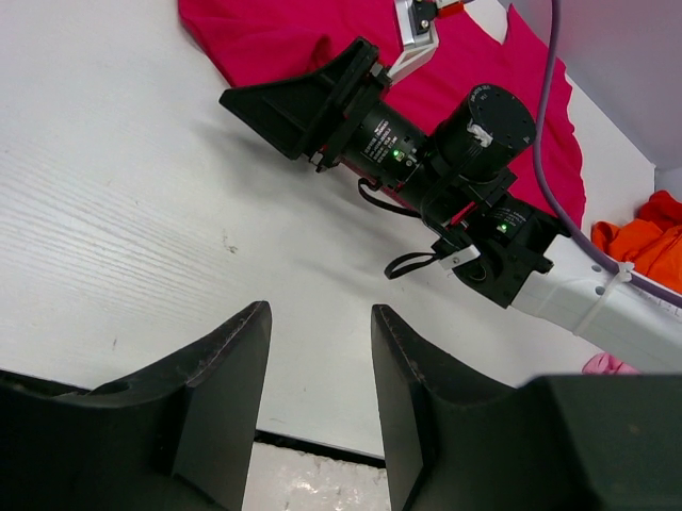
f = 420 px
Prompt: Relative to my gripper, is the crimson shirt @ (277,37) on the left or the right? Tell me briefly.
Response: To center on the crimson shirt @ (277,37), the arm must translate left.

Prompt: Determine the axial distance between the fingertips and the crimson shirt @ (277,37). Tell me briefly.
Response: The along-axis distance from the fingertips to the crimson shirt @ (277,37) works out to 0.324 m.

